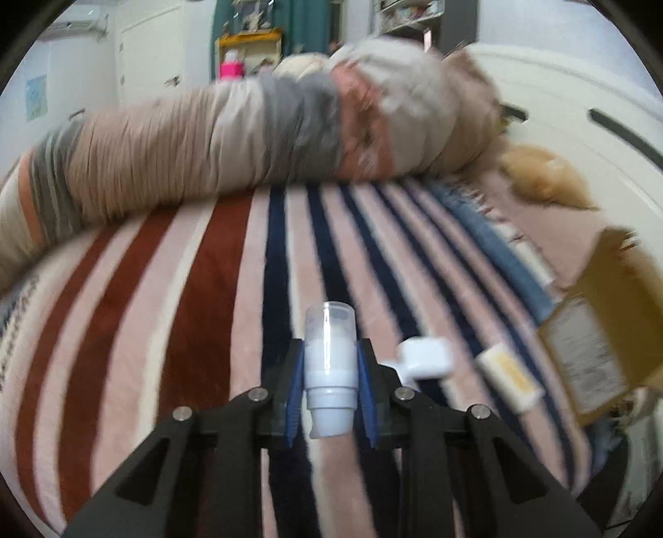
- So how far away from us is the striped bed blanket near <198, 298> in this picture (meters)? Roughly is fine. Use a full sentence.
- From the lens, the striped bed blanket near <198, 298> is about 0.27 m away.
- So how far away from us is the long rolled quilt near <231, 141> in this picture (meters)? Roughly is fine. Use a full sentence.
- From the lens, the long rolled quilt near <231, 141> is about 0.37 m away.
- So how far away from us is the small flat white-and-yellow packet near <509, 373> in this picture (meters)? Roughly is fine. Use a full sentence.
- From the lens, the small flat white-and-yellow packet near <509, 373> is about 0.20 m away.
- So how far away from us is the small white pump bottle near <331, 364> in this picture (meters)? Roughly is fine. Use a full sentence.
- From the lens, the small white pump bottle near <331, 364> is about 0.11 m away.
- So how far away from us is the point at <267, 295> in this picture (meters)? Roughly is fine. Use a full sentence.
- From the lens, the point at <267, 295> is about 0.29 m away.
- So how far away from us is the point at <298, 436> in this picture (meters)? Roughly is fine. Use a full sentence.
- From the lens, the point at <298, 436> is about 0.18 m away.
